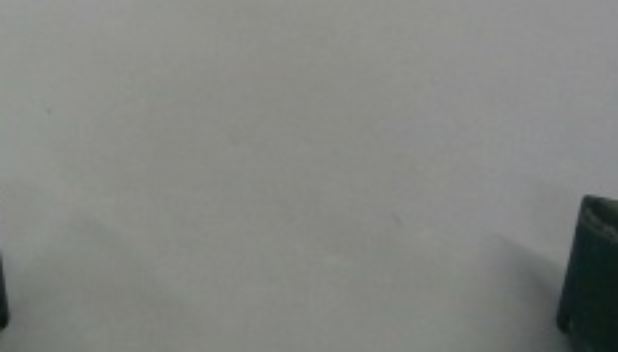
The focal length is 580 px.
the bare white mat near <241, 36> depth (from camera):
13 cm
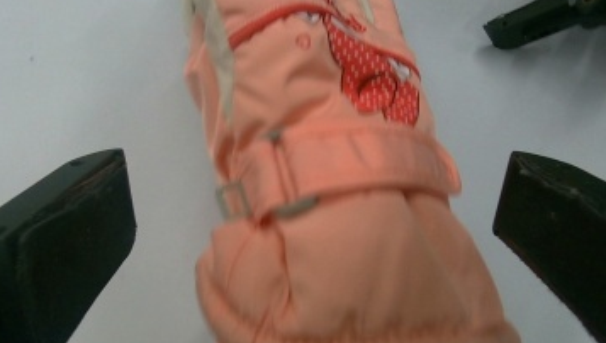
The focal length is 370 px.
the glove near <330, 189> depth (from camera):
9 cm
